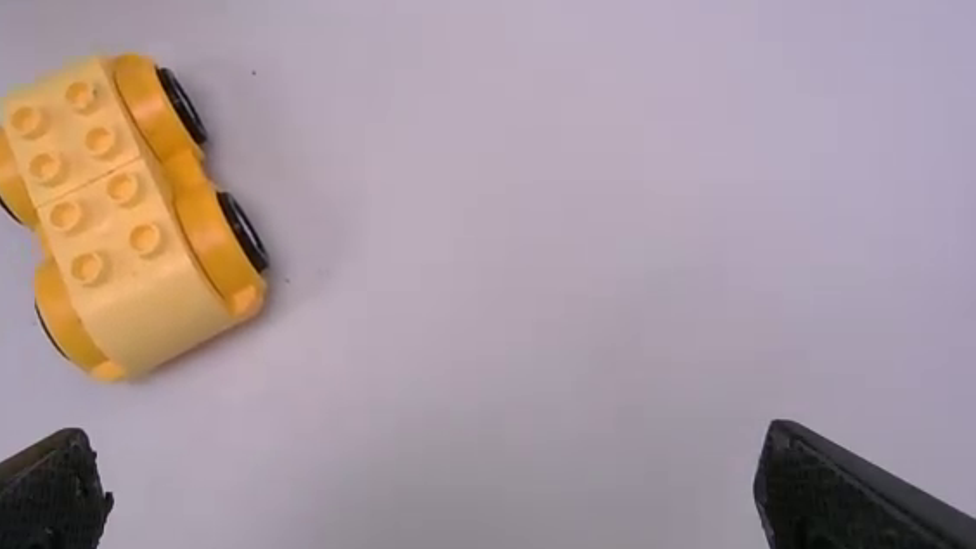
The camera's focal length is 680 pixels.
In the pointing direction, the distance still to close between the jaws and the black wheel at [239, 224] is 9.9 cm.
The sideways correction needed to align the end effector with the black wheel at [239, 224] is 5.3 cm to the left.
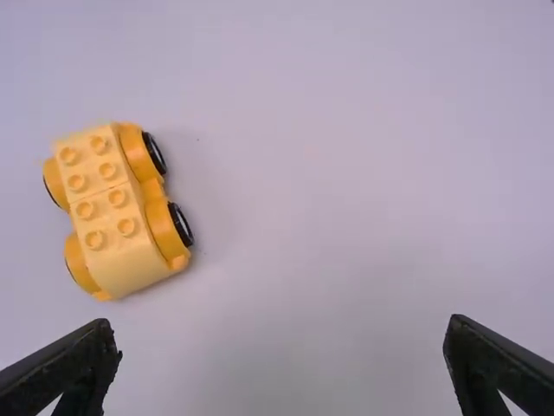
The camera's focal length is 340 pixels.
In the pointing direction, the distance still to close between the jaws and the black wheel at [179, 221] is 8.5 cm.
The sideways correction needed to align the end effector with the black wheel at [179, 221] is 5.2 cm to the left.
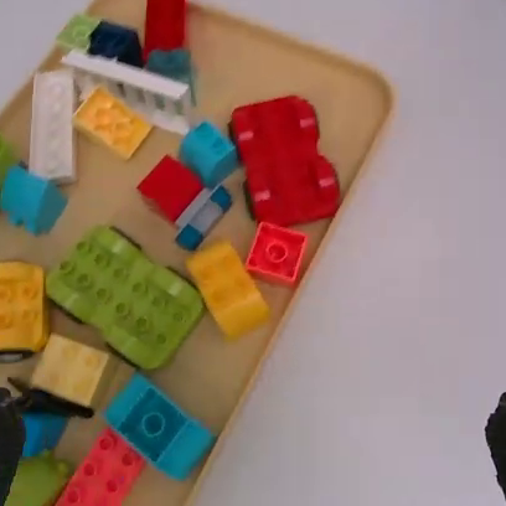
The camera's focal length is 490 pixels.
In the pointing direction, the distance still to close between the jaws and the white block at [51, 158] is 27.1 cm.
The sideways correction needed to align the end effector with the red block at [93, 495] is 9.0 cm to the left.
